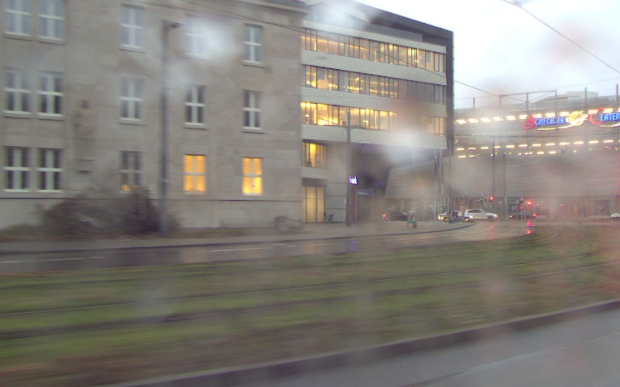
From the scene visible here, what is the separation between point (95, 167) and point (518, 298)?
22.4 meters

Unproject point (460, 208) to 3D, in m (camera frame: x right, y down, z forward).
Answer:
(17.41, 1.66, 64.65)

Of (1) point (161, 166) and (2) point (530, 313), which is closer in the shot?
(2) point (530, 313)

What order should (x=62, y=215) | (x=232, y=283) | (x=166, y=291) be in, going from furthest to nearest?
(x=62, y=215), (x=232, y=283), (x=166, y=291)

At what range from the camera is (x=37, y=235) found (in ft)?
65.9

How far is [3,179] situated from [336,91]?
38772 millimetres

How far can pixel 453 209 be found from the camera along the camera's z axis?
62451 millimetres

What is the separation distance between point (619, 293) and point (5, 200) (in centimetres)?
2394

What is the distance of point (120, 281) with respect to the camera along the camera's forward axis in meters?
8.90

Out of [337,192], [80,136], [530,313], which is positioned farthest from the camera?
[337,192]

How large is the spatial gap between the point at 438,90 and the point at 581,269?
57171 millimetres

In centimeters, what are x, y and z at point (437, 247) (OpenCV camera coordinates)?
(429, 178, 1881)

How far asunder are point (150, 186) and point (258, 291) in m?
20.2

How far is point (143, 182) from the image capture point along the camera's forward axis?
26.9 meters

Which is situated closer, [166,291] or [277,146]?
[166,291]

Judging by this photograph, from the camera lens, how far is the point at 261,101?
98.9ft

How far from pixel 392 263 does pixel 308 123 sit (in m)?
44.2

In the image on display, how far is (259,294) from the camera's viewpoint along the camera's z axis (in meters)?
8.05

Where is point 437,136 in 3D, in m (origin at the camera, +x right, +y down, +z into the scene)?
(14.84, -6.40, 65.21)

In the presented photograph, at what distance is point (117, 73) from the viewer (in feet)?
86.8

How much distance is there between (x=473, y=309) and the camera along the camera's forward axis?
283 inches

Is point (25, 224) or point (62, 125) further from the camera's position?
point (62, 125)

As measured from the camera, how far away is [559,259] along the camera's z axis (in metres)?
14.2
